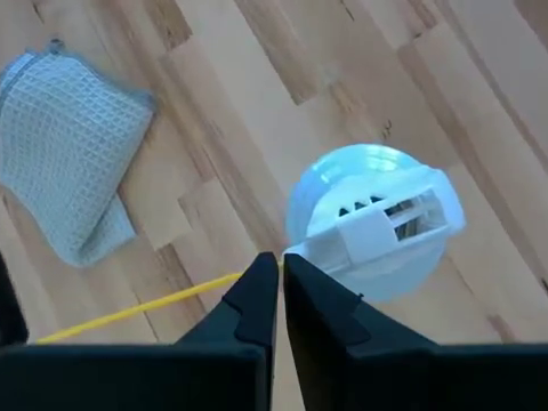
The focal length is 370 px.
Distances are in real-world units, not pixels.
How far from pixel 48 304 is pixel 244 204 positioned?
22.9 cm

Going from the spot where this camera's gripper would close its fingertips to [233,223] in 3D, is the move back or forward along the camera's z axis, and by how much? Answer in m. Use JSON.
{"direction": "forward", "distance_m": 0.216}

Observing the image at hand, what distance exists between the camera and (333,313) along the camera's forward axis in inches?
2.76

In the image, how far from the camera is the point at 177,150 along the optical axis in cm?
33.4

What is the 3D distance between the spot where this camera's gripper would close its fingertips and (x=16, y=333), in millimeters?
215

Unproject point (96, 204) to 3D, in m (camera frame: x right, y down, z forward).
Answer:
(-0.159, -0.001, 0.319)

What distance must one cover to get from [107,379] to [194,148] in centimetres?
31.0

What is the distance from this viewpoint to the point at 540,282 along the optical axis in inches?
11.43

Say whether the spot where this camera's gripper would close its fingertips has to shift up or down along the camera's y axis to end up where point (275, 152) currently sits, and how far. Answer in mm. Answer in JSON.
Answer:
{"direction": "up", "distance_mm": 66}

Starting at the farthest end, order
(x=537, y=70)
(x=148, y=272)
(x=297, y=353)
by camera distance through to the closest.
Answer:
(x=148, y=272) → (x=537, y=70) → (x=297, y=353)

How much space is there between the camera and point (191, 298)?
334mm

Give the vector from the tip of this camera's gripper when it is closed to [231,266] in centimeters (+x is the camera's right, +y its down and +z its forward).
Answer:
(-4.1, 3.4, 21.7)

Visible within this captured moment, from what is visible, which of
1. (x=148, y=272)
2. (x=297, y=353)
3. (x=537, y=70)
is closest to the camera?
(x=297, y=353)

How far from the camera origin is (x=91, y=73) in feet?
1.029

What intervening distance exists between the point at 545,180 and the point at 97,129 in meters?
0.355

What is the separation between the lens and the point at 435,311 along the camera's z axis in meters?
0.302

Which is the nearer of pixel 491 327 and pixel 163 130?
pixel 491 327

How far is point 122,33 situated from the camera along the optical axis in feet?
1.122

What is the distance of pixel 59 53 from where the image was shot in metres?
0.319

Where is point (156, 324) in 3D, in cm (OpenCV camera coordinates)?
(-11.0, 11.2, 33.9)

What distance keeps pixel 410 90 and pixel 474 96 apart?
47 millimetres

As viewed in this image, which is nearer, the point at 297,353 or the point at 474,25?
the point at 297,353

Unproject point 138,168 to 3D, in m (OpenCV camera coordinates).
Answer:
(-0.127, -0.035, 0.340)

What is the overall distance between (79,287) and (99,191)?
0.107 meters

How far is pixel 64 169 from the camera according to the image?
12.29 inches

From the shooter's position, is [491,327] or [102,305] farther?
[102,305]

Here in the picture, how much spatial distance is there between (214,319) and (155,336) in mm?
310
